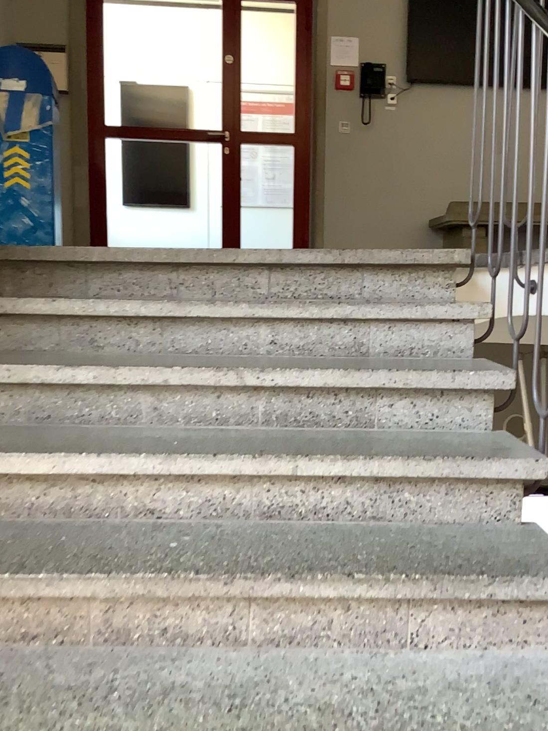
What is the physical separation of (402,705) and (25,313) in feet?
5.59

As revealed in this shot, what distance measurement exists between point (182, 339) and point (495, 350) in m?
0.91

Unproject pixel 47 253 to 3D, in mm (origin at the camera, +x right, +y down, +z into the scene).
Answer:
(-762, -377, 2696)

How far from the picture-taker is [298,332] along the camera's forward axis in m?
2.40

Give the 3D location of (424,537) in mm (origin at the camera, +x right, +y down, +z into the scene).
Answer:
(311, 354, 1627)

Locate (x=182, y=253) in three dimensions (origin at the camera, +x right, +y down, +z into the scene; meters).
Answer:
(-0.30, -0.37, 2.65)

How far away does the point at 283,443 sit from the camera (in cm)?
190

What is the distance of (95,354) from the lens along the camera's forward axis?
7.58ft

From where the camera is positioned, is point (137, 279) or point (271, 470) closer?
point (271, 470)

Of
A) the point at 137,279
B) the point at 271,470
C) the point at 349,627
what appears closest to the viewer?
the point at 349,627

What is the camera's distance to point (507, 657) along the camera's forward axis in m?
1.49

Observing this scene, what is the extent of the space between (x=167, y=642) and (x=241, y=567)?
20 cm

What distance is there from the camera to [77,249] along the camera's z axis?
2.71 meters

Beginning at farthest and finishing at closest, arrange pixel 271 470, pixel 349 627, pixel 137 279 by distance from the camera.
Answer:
pixel 137 279
pixel 271 470
pixel 349 627

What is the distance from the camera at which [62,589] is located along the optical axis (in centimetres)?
151

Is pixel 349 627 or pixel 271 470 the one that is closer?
pixel 349 627

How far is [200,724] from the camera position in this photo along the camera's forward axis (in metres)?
1.26

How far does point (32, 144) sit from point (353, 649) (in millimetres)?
3568

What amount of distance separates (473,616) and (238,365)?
1008 millimetres

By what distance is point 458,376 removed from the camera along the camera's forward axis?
2.19 metres

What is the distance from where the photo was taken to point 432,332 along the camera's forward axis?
7.82ft

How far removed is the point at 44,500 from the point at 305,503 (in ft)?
1.99
